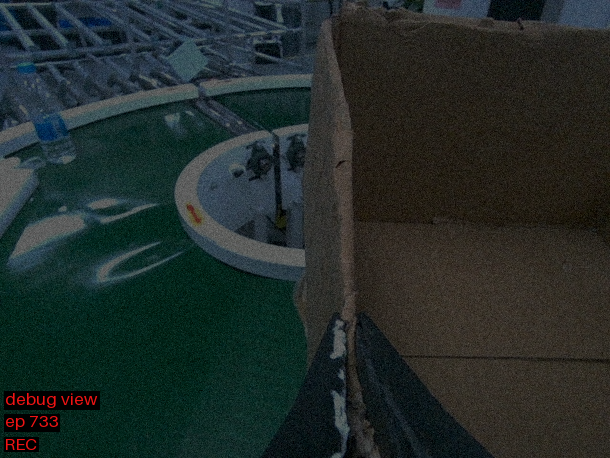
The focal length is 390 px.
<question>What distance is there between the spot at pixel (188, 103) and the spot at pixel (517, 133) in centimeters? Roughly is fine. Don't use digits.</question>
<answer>one hundred seventeen centimetres</answer>
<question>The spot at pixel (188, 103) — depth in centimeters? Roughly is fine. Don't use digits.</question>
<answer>one hundred twenty-seven centimetres</answer>
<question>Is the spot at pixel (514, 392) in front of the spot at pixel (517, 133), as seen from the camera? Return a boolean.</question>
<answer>true</answer>
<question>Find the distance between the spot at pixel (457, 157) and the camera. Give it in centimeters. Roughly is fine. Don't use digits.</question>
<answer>thirty-four centimetres</answer>
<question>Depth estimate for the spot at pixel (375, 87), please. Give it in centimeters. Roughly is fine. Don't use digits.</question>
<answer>twenty-eight centimetres</answer>
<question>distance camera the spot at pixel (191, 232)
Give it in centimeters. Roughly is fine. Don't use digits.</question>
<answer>sixty-five centimetres</answer>
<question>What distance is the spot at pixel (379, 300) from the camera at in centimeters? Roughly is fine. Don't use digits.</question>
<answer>thirty-two centimetres</answer>
